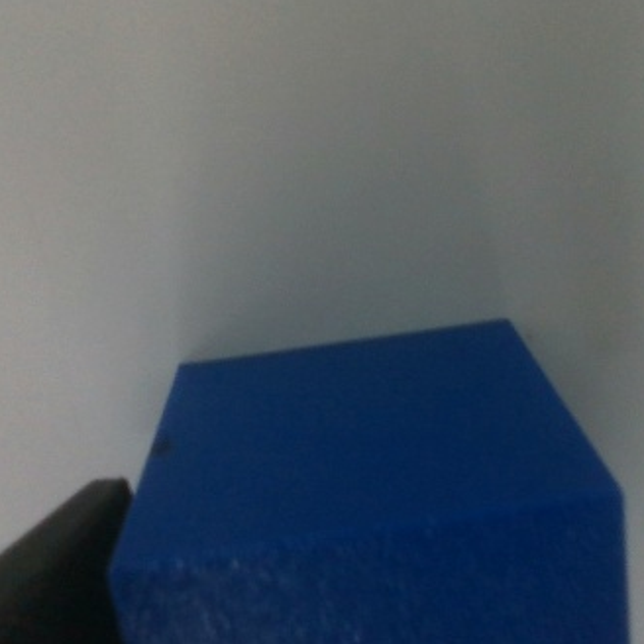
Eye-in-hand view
to get to the blue cube seen at (x=377, y=517), which way does the gripper go and how far on each axis
left: 0.6 centimetres / up: 1.8 centimetres / back: 2.2 centimetres
